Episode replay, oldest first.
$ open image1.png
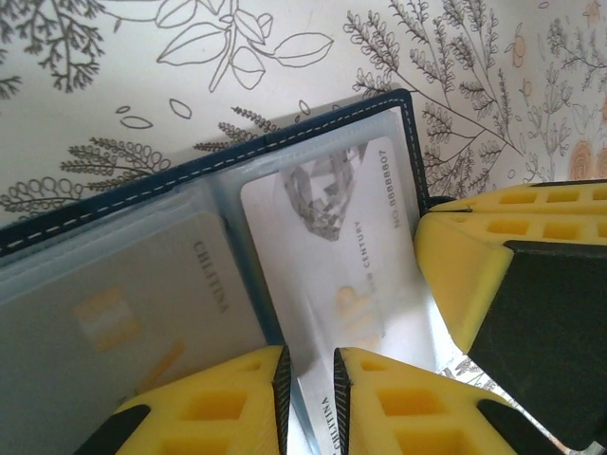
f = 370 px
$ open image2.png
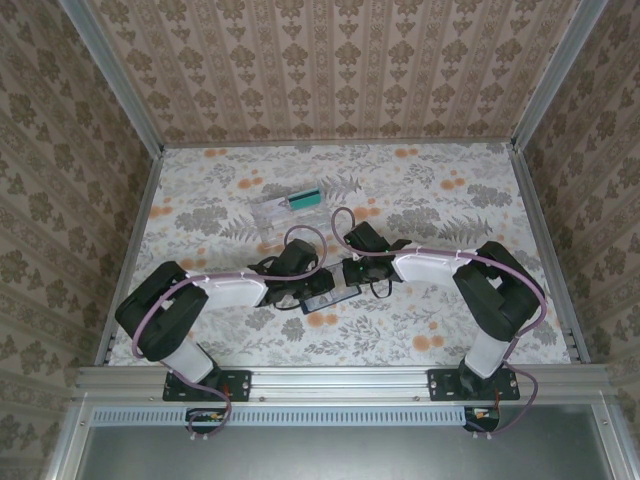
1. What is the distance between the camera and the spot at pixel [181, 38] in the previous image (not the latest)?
81 millimeters
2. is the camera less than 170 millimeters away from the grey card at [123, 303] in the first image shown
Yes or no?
yes
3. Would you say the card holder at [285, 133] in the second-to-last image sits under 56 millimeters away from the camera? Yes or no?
no
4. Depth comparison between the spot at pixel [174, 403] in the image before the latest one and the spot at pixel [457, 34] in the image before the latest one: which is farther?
the spot at pixel [457, 34] in the image before the latest one
